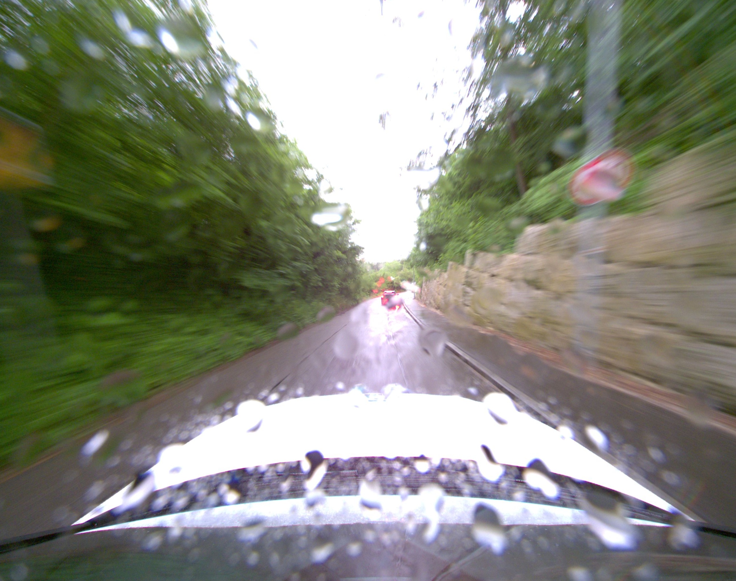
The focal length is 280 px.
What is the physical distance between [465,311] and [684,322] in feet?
26.1

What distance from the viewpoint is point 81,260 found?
15.0 feet

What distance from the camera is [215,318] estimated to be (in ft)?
21.8

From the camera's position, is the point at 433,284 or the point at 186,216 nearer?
the point at 186,216

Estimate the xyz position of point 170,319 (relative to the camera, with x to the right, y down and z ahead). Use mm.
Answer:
(-4005, 587, 5448)

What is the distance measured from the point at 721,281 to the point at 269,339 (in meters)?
8.50

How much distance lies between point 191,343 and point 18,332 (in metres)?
2.04

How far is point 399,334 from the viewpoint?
9.73 meters

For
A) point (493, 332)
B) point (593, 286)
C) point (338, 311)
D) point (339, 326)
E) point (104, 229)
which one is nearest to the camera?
point (593, 286)

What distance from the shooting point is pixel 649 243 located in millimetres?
3669

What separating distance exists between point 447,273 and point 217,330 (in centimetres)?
1153

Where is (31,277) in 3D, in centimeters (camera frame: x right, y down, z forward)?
(-473, -16, 381)

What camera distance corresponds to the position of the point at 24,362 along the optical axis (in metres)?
3.14

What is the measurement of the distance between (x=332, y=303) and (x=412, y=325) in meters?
7.66

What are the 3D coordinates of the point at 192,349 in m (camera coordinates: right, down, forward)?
(-3.22, 1.07, 4.89)

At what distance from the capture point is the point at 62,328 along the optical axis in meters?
3.83

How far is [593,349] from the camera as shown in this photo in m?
4.25

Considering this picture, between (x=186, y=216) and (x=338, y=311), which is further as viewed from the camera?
(x=338, y=311)

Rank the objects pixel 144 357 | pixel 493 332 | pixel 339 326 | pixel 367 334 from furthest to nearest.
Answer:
pixel 339 326 → pixel 367 334 → pixel 493 332 → pixel 144 357

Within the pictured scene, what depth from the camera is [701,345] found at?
3.04 metres

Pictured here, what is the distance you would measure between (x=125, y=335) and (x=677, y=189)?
789cm

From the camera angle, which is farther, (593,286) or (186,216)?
(186,216)

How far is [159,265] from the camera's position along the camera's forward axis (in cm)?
626
